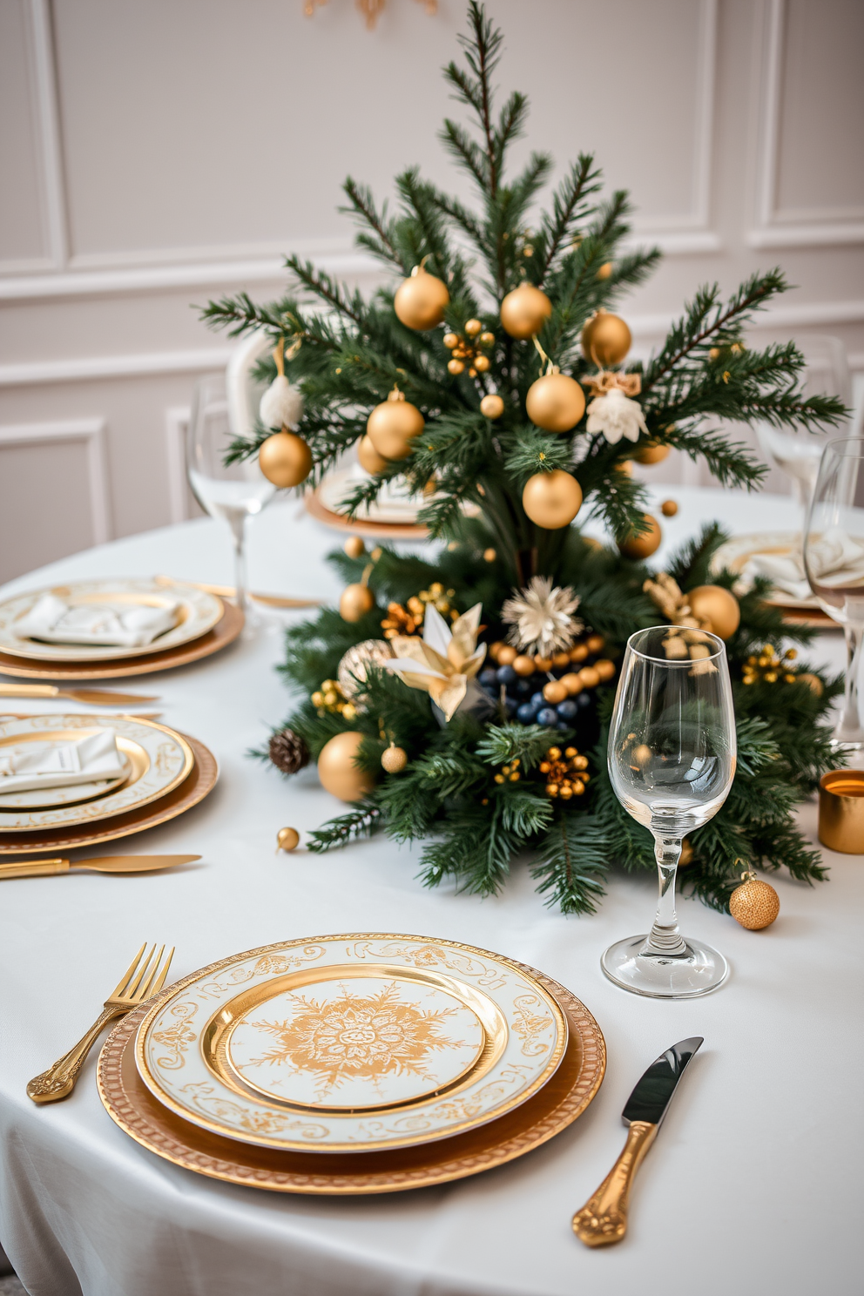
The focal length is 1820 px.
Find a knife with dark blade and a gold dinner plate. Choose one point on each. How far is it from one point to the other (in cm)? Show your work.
Knife with dark blade: at (637, 1144), depth ≈ 109.2 cm
Gold dinner plate: at (354, 1164), depth ≈ 107.3 cm
Difference in the image plane ≈ 17.0 cm
Depth difference = 109.2 - 107.3 = 1.9 cm
Distance = sqrt(difference in the image plane^2 + depth difference^2) = sqrt(17.0^2 + 1.9^2) = 17.1 cm
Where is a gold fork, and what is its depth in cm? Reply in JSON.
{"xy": [114, 1007], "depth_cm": 123.4}
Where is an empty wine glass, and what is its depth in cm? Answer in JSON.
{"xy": [671, 789], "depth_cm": 122.6}
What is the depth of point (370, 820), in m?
1.526
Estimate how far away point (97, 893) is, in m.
1.406
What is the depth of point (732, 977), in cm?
128.3
